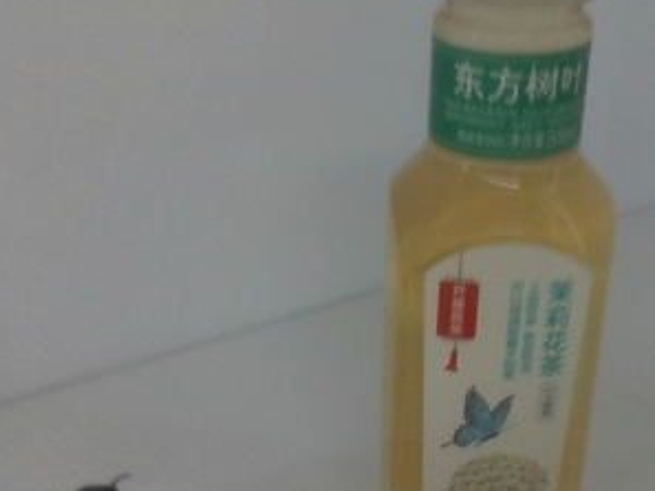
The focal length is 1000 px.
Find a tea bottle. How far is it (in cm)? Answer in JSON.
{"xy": [495, 285], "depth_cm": 25.6}
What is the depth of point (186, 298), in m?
0.433
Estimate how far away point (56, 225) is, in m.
0.384
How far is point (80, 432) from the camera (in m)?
0.384
